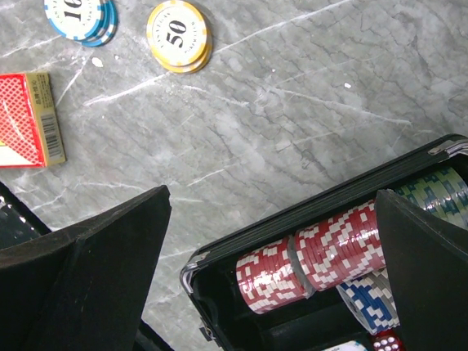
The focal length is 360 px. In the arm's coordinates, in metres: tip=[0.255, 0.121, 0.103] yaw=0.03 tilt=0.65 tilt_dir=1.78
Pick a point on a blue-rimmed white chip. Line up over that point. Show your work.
Blue-rimmed white chip: pixel (74, 7)
Going straight down, the gripper lands at: (295, 148)
Error right in the picture: about -0.142 m
Error up in the picture: about 0.091 m
Picture right, in the arm's axes = (cos(yaw), sin(yaw)) = (cos(0.03), sin(0.03)) = (1.000, 0.030)
Picture up, in the arm's axes = (-sin(yaw), cos(yaw)) = (-0.030, 1.000)
Move = error right * picture right + error up * picture up = -0.142 * (1.000, 0.030) + 0.091 * (-0.030, 1.000) = (-0.145, 0.087) m
New position = tip + move = (0.255, 0.121) + (-0.145, 0.087) = (0.110, 0.208) m
Distance to move = sqrt((-0.145)^2 + 0.087^2) = 0.169 m
Lined up before the move (within 0.02 m)? 0.169 >= 0.02, so no
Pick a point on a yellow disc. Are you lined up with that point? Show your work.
Yellow disc: pixel (177, 28)
Going straight down, the gripper lands at: (295, 148)
Error right in the picture: about -0.074 m
Error up in the picture: about 0.077 m
Picture right, in the arm's axes = (cos(yaw), sin(yaw)) = (cos(0.03), sin(0.03)) = (1.000, 0.030)
Picture up, in the arm's axes = (-sin(yaw), cos(yaw)) = (-0.030, 1.000)
Move = error right * picture right + error up * picture up = -0.074 * (1.000, 0.030) + 0.077 * (-0.030, 1.000) = (-0.076, 0.075) m
New position = tip + move = (0.255, 0.121) + (-0.076, 0.075) = (0.179, 0.196) m
Distance to move = sqrt((-0.076)^2 + 0.075^2) = 0.107 m
Lined up (within 0.02 m)? 0.107 >= 0.02, so no
